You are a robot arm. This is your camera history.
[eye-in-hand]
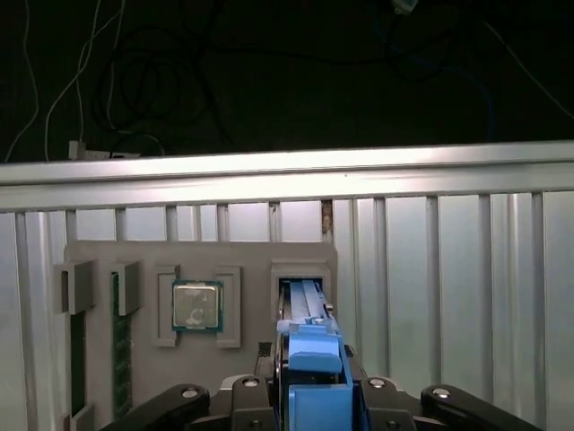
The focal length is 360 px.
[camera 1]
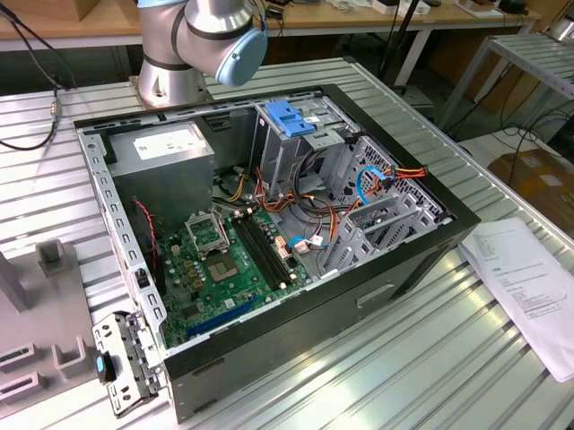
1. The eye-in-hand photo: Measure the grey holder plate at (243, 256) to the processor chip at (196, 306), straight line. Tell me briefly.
4.9cm or so.
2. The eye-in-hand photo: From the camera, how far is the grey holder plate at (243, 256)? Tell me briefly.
The grey holder plate at (243, 256) sits about 26.5cm away.
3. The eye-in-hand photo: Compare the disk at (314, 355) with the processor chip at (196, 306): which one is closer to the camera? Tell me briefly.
It looks like the disk is nearer.
